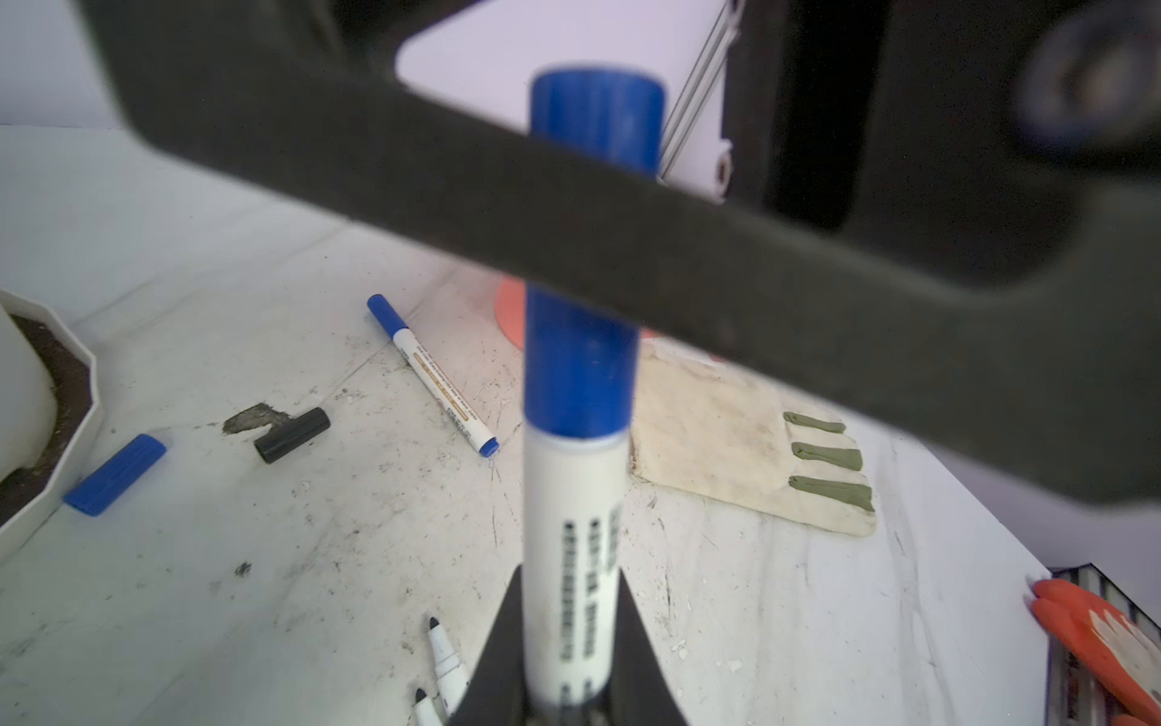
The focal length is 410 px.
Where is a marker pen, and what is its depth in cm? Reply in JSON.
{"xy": [481, 440], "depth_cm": 25.8}
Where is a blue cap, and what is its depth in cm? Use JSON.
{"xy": [381, 308], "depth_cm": 29.0}
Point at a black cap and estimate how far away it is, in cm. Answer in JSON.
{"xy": [300, 429], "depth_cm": 22.5}
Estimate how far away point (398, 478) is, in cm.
23.9
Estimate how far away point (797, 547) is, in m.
0.316
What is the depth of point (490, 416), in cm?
28.4
